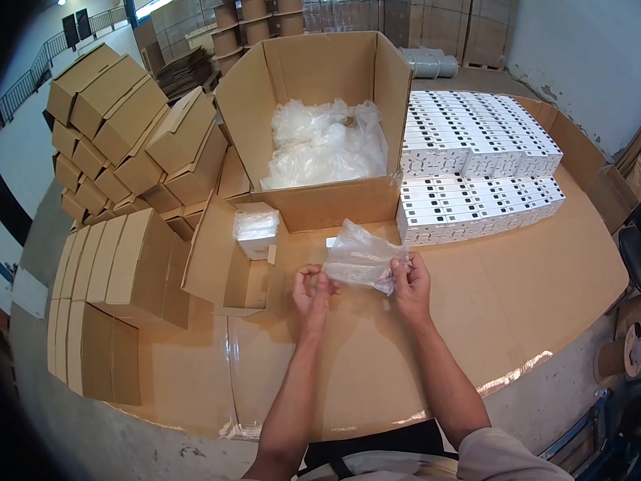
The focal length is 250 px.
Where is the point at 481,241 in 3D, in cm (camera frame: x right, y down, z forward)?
(39.4, 0.7, 51.4)

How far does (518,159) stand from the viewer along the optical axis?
1.489ft

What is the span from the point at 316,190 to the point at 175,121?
1.117ft

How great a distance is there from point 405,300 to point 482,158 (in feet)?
1.243

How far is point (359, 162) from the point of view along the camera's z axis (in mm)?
532

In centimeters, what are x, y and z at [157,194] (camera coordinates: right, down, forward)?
(-42.3, -10.7, 52.1)

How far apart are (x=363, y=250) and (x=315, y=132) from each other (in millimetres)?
348

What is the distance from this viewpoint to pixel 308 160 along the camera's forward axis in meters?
0.571

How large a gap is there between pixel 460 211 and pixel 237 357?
1.864 ft

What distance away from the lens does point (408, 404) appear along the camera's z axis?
368mm

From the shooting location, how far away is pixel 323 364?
1.399 feet

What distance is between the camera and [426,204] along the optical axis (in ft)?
1.594

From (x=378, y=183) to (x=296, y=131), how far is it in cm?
25.2

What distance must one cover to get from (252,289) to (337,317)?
194 mm

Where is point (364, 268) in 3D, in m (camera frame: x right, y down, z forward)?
(0.077, 0.050, 0.427)

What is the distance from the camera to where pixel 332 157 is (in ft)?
1.789

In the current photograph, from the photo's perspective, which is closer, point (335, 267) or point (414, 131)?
point (335, 267)

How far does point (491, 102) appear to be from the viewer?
55.1cm

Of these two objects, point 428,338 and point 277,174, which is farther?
point 277,174

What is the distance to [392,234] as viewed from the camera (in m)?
0.565
